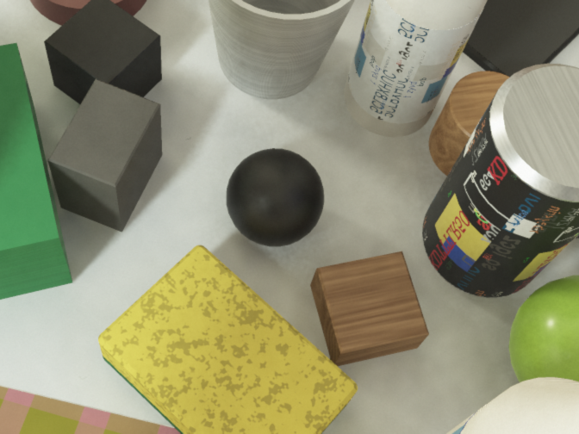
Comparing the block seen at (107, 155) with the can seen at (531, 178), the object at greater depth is the block.
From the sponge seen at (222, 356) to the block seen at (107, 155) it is 10.6 centimeters.
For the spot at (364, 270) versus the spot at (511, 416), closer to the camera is the spot at (511, 416).
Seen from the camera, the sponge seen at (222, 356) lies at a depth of 39.9 centimeters.
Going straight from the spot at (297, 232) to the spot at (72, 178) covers 10.8 centimeters.
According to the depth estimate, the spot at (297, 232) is 42.8 centimeters from the camera.
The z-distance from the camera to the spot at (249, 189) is 42.0 centimeters.
